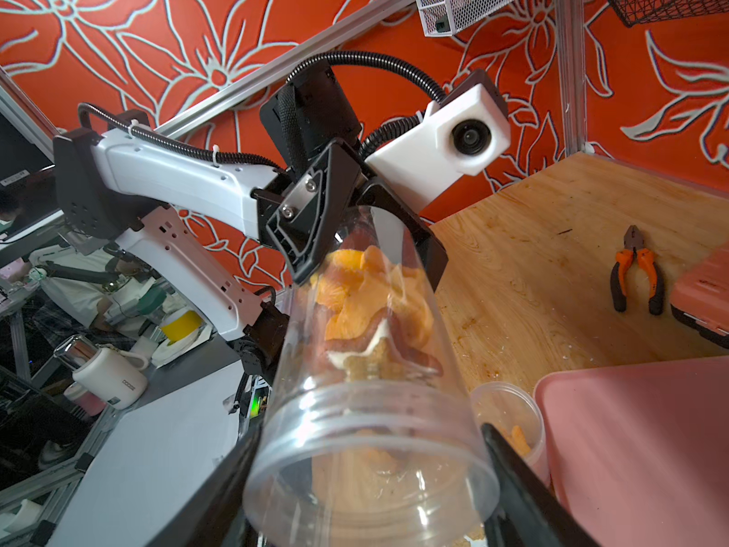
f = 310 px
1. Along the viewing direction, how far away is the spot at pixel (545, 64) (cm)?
64.5 centimeters.
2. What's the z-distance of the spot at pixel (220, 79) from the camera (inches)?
23.4 inches.
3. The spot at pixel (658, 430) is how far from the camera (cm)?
29.1 centimeters.
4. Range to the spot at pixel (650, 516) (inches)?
10.1 inches.
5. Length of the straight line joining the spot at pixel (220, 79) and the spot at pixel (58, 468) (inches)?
33.7 inches.
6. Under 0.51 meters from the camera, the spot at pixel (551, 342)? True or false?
True.
